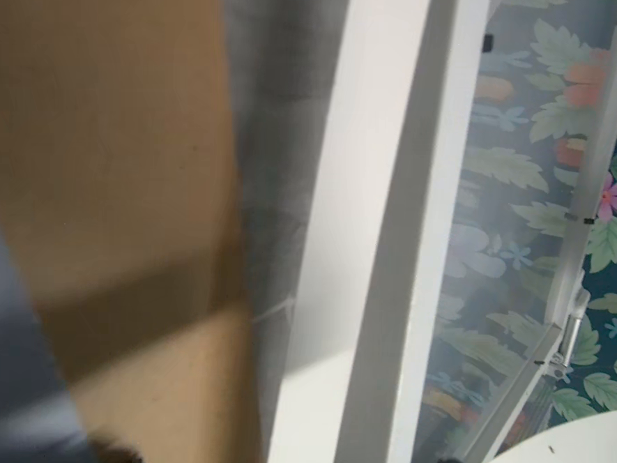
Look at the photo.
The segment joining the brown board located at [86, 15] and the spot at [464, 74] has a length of 8.4 centimeters.
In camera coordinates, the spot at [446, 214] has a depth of 12.7 centimeters.
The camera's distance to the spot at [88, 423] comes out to 8.4 centimeters.
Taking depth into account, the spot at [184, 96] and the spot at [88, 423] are 5.7 centimeters apart.
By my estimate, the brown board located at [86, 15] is 6.5 centimeters from the camera.
